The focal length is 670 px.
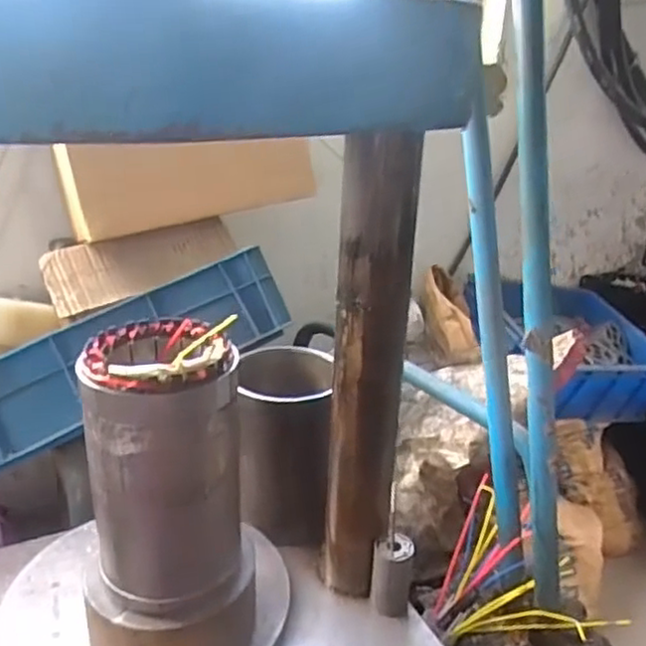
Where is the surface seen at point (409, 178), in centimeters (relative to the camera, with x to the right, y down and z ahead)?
(7.0, -11.6, 54.1)

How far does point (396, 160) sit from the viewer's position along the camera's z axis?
0.526m

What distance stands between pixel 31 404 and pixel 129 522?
0.345 m

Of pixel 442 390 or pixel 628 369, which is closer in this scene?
pixel 442 390

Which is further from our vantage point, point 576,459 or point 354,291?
point 576,459

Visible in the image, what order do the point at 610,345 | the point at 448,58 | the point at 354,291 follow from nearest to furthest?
the point at 448,58
the point at 354,291
the point at 610,345

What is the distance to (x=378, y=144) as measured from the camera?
52.2 centimetres

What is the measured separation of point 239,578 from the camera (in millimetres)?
578

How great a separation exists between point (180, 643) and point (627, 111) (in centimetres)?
138.8

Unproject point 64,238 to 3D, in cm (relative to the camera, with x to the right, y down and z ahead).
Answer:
(-37.9, -12.4, 98.6)

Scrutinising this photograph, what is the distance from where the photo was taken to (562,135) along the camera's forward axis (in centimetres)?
150.0

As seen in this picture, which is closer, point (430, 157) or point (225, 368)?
point (225, 368)

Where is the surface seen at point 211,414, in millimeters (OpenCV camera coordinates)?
(-83, 68, 497)

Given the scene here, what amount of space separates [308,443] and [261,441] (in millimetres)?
53

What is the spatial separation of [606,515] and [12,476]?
44.81 inches

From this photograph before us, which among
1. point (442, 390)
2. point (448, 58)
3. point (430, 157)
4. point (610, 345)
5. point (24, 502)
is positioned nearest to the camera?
point (448, 58)

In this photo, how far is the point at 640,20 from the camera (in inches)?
62.81

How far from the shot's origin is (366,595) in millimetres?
677

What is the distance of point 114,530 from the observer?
524 mm

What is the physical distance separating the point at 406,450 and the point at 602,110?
99.0cm

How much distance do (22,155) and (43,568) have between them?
1.790 ft

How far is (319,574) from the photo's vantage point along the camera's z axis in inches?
27.93

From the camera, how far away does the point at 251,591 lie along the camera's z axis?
2.020ft
